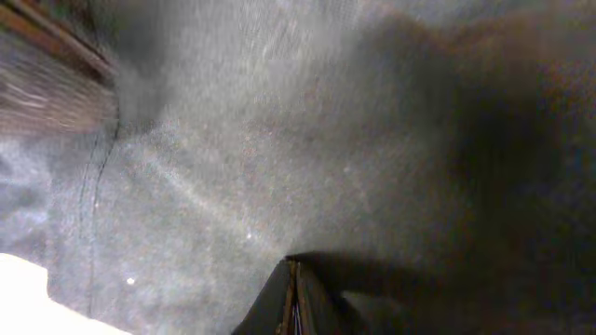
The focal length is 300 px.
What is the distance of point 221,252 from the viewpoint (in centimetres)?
10.9

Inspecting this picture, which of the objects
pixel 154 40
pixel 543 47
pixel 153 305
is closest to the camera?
pixel 543 47

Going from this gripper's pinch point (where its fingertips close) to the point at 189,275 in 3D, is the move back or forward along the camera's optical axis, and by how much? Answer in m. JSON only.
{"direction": "forward", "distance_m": 0.022}

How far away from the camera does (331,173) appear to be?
0.293 ft

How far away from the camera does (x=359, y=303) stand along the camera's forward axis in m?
0.094

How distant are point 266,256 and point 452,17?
0.086 metres

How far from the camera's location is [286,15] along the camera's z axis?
0.082 meters

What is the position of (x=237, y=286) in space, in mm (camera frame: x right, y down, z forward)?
(-21, 43, 109)

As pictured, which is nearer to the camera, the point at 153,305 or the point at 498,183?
the point at 498,183

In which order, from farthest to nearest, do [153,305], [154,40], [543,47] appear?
1. [153,305]
2. [154,40]
3. [543,47]

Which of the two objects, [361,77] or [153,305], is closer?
[361,77]

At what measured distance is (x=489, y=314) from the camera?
0.082 metres

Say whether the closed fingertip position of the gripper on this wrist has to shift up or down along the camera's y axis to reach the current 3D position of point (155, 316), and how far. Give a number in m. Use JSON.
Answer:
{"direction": "down", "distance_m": 0.030}

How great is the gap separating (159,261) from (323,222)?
0.073 metres

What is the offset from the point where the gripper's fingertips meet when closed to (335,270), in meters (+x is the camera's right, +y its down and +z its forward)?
(0.013, -0.002, -0.001)

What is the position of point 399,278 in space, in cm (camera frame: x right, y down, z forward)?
(3.0, 3.3, 8.8)

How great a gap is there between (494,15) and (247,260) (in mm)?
99

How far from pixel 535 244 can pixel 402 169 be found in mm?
37

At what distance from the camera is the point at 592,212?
0.070 meters

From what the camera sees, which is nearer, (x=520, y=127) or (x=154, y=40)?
(x=520, y=127)

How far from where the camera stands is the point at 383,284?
90mm

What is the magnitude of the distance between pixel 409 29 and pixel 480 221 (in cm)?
5.3

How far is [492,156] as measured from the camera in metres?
0.075

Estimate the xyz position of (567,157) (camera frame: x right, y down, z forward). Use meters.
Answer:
(0.063, -0.002, 0.070)

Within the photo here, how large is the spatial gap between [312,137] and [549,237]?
0.065 meters

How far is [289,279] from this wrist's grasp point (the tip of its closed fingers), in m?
0.016

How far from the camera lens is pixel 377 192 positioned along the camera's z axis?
3.37 inches
